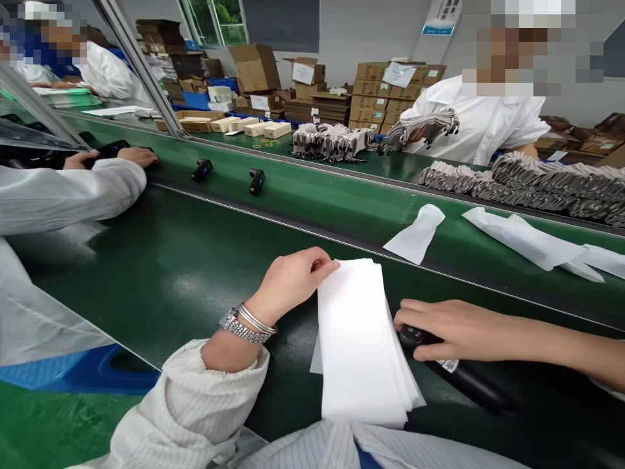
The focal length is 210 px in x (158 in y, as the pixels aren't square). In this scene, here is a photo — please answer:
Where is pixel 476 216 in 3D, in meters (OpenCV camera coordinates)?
(0.401, -0.058, 0.480)

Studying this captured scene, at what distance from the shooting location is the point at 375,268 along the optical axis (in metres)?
0.333

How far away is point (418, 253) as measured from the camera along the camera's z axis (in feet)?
1.304

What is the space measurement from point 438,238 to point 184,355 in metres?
0.535

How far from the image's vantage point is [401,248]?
40.1 centimetres

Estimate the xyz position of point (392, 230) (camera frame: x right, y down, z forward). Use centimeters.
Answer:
(18.7, -1.1, 47.1)

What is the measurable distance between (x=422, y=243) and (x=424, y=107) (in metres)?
0.813

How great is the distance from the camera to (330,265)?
292 mm

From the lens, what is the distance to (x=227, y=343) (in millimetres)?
211

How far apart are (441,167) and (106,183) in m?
0.834

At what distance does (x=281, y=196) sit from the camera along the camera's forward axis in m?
0.587

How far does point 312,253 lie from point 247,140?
3.408 ft

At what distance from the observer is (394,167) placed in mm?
904

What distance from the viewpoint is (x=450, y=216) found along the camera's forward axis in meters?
0.529

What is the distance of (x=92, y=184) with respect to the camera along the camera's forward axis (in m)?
0.429

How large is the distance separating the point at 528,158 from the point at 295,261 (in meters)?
0.669

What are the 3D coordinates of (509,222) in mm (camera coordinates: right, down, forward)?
(441, -35, 438)
